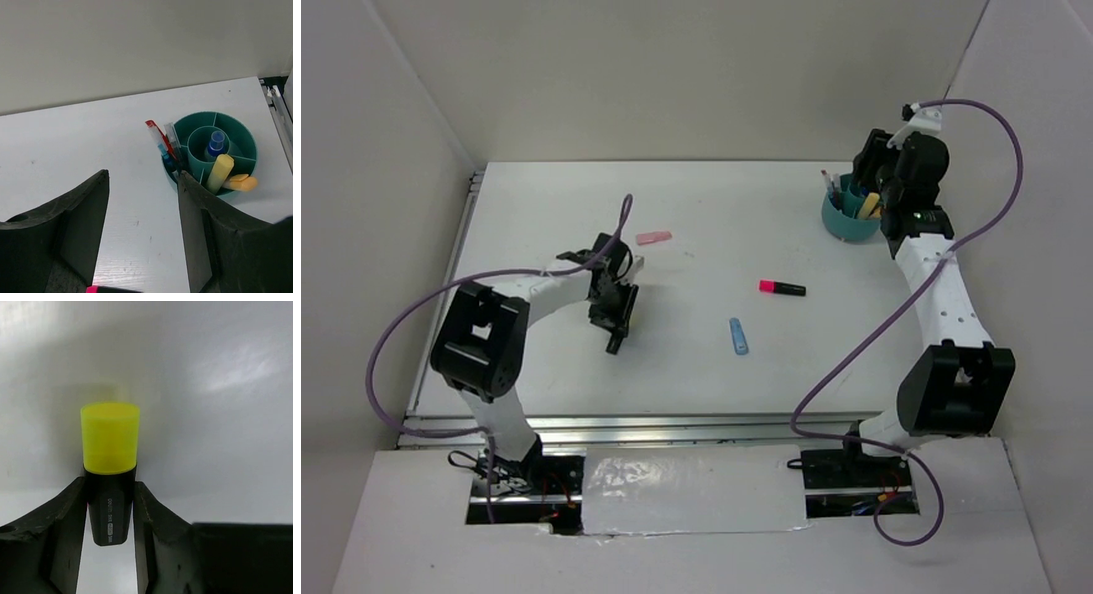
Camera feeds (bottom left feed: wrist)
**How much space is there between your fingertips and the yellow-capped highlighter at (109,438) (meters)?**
0.041 meters.

